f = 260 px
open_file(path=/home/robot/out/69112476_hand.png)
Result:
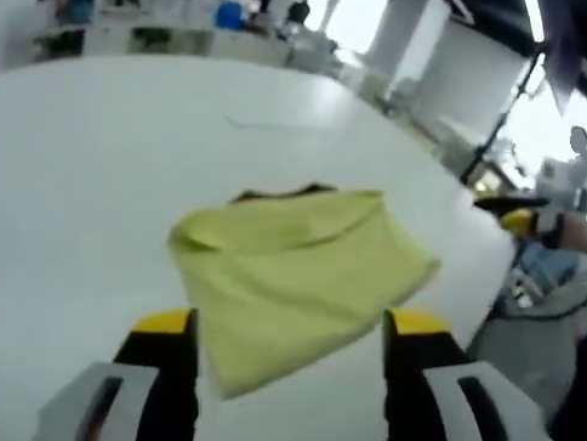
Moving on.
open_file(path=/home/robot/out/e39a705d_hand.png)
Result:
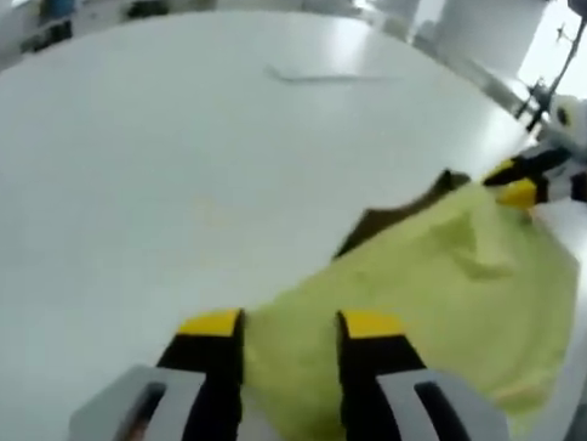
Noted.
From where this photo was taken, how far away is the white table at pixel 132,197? Roughly 0.5 feet from the viewpoint.
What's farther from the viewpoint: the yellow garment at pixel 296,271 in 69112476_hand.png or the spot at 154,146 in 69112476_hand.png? the spot at 154,146 in 69112476_hand.png
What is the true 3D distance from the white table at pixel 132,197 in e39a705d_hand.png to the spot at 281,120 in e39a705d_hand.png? Just about 0.5 feet.
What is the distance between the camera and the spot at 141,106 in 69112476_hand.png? Somewhere near 1.4 feet.
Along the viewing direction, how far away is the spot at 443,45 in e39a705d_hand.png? Around 10.4 feet.
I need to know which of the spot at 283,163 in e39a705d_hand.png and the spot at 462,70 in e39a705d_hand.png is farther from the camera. The spot at 462,70 in e39a705d_hand.png is deeper.
